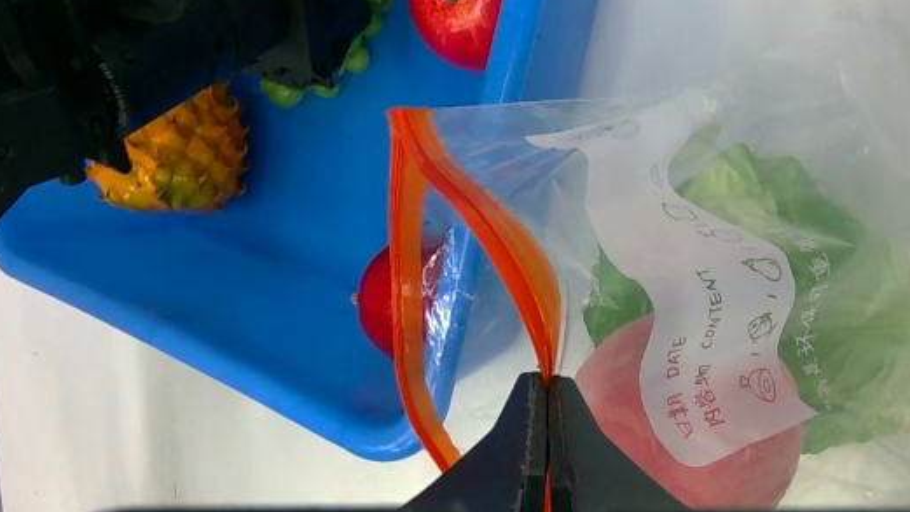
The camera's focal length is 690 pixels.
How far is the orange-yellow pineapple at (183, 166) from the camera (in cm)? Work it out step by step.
True size: about 9.6 cm
Endpoints: (118, 205), (245, 129)
Size in pixels = sqrt((245 - 118)^2 + (205 - 129)^2) = 148 px
Distance = focal length * true size / size in pixels = 690 * 9.6 / 148 = 44.8 cm
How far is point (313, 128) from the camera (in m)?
0.490
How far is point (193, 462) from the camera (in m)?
0.573
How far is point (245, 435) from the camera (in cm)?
54.4
